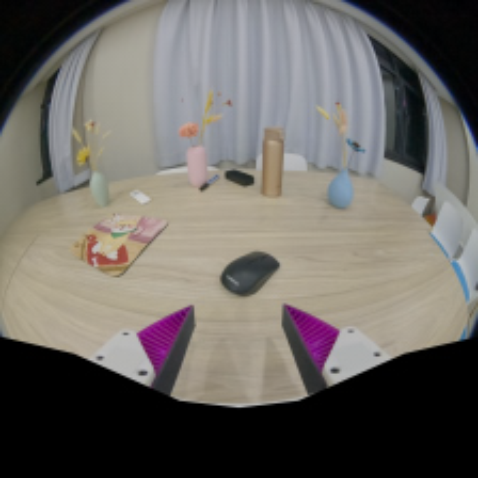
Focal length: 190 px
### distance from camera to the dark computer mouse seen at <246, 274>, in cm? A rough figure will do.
About 28 cm

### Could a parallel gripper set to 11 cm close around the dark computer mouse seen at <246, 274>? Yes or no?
Yes

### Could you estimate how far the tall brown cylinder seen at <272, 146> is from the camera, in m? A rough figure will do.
About 0.48 m

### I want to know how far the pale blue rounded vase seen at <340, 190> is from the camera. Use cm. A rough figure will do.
About 48 cm

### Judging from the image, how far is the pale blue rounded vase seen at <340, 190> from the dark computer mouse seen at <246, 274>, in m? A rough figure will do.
About 0.40 m

